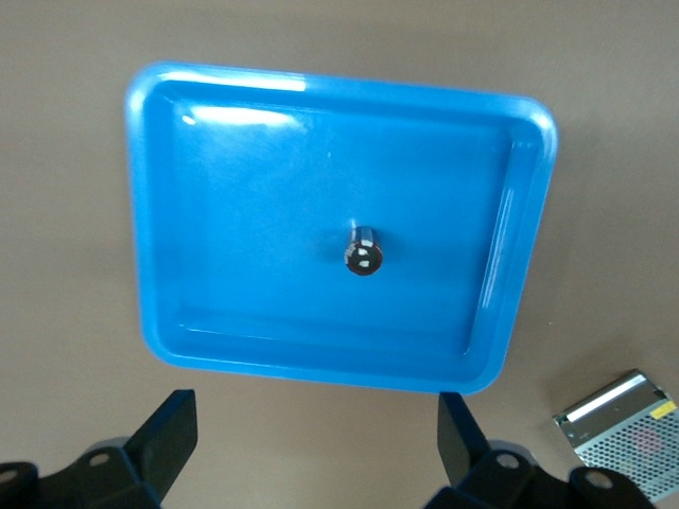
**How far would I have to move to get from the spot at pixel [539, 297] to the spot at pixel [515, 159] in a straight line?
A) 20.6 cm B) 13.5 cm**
B) 13.5 cm

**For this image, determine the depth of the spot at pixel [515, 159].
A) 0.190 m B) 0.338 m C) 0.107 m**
B) 0.338 m

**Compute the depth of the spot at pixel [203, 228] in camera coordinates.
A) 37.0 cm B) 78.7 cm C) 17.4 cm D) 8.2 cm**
A) 37.0 cm

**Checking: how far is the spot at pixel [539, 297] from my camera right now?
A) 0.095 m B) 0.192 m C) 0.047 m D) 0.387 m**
D) 0.387 m

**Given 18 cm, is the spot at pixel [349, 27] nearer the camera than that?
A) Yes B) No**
B) No

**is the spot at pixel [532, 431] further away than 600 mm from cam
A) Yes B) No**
B) No

